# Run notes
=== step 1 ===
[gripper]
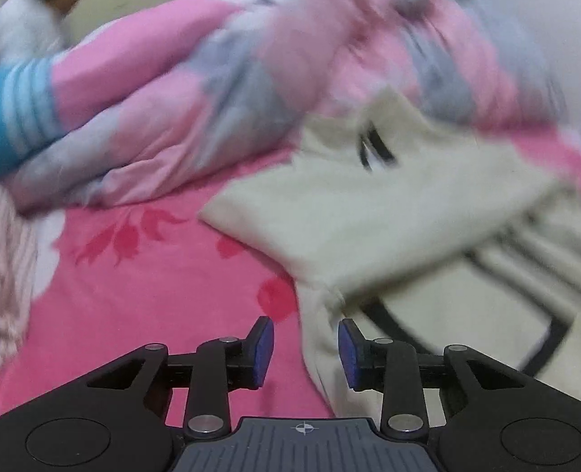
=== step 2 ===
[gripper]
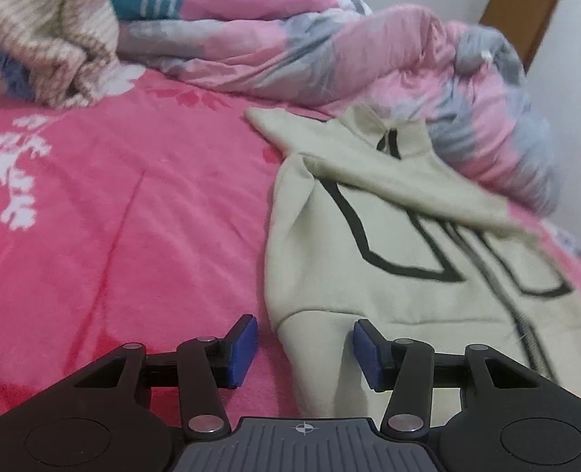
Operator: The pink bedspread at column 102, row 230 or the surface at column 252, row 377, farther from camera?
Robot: the pink bedspread at column 102, row 230
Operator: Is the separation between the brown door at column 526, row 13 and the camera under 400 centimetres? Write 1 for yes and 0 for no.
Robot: 1
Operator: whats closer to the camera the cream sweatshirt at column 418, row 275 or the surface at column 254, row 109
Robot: the cream sweatshirt at column 418, row 275
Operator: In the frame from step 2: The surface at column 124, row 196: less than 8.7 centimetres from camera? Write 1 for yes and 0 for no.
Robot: 0
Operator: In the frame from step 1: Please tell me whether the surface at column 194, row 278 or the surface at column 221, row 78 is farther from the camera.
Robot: the surface at column 221, row 78
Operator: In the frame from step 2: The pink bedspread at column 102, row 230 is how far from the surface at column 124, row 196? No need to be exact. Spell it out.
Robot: four centimetres
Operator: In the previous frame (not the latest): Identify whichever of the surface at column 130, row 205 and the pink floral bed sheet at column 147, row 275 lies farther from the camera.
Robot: the surface at column 130, row 205
